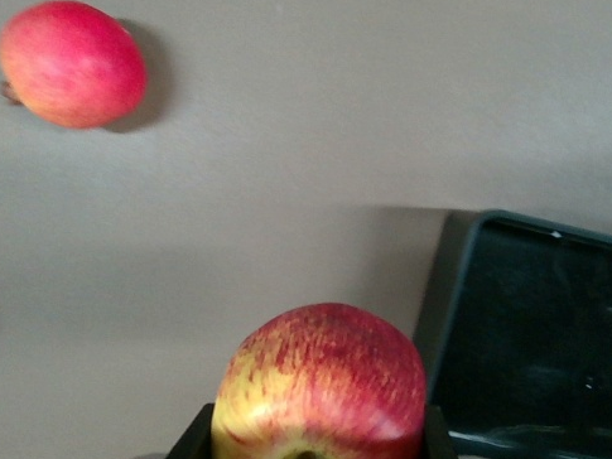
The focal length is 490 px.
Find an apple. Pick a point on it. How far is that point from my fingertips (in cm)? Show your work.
Where the fingertips would meet: at (320, 443), depth ≈ 16.4 cm
Apple: at (319, 411), depth ≈ 12.5 cm
Ahead = object depth - fingertip depth = 12.5 - 16.4 = -3.9 cm
Right of the fingertips ≈ 0.2 cm
Down from the fingertips ≈ -2.3 cm
Total distance = sqrt(ahead^2 + right^2 + down^2) = sqrt((-3.9)^2 + 0.2^2 + (-2.3)^2) = 4.5 cm
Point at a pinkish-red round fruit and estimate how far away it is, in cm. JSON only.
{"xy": [71, 63], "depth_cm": 27.7}
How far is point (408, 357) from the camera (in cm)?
14.6
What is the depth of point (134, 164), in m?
0.356
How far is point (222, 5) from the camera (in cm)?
33.6
